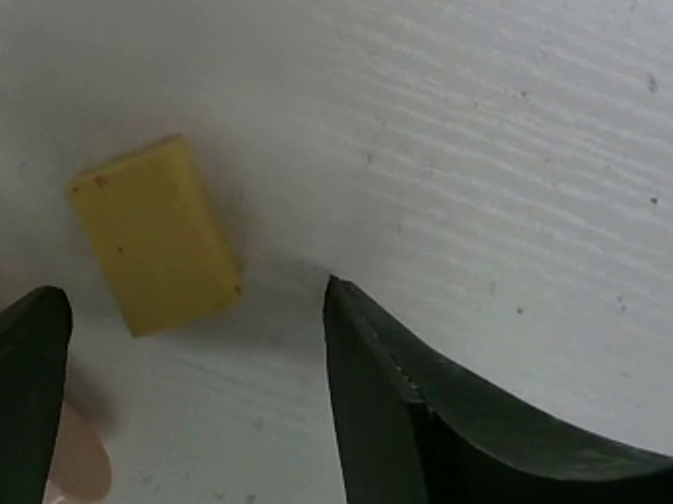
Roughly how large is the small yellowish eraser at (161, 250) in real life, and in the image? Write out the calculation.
Physical size ≈ 3.3 cm
Edge pixels: (123, 158), (190, 320)
Size in pixels = √((190 - 123)² + (320 - 158)²) = 175 px
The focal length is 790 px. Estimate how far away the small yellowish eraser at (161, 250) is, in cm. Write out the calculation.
Distance = focal length · physical size / size in pixels = 790 · 3.3 / 175 = 14.9 cm
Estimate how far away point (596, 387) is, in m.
0.15
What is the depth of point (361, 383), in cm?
10.8
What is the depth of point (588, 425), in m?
0.15
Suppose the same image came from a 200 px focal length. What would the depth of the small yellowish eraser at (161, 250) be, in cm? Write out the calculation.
Distance = focal length · physical size / size in pixels = 200 · 3.3 / 175 = 3.8 cm
